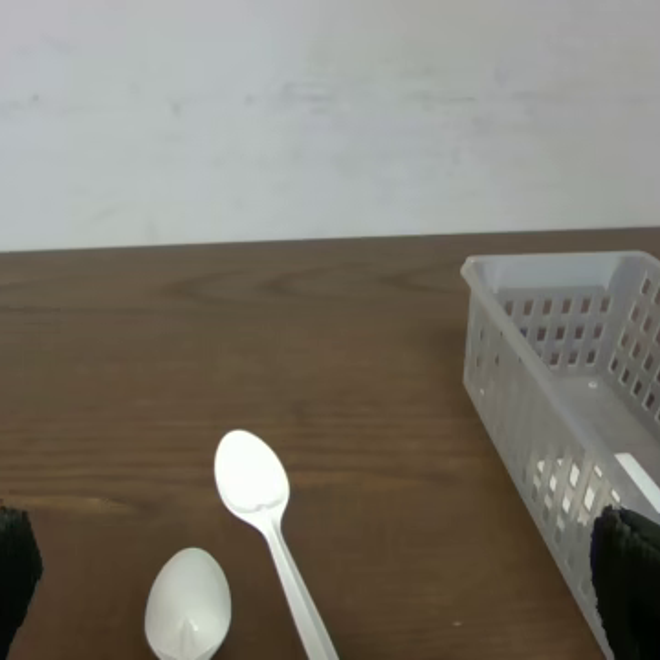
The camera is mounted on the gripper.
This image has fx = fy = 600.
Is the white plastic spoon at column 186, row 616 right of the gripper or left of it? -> left
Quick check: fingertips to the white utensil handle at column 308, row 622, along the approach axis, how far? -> 10.7 centimetres
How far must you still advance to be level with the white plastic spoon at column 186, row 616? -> 10.5 centimetres
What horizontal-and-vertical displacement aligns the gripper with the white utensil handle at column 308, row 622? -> right by 0.2 centimetres / down by 15.7 centimetres
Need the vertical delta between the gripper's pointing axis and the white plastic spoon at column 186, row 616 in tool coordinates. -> down by 15.2 centimetres
